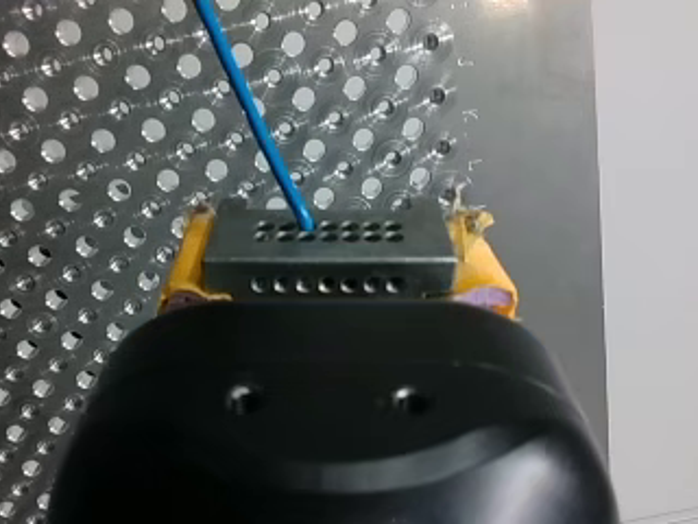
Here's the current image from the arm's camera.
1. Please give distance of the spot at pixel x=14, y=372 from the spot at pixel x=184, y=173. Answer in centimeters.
12.2 cm
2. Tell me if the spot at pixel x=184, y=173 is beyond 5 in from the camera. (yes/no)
yes
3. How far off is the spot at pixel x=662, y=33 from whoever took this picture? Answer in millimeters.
363 mm
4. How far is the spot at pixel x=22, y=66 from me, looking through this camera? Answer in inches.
9.4 in
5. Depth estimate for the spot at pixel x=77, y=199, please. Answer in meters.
0.259 m
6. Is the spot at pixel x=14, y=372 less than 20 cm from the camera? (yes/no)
no
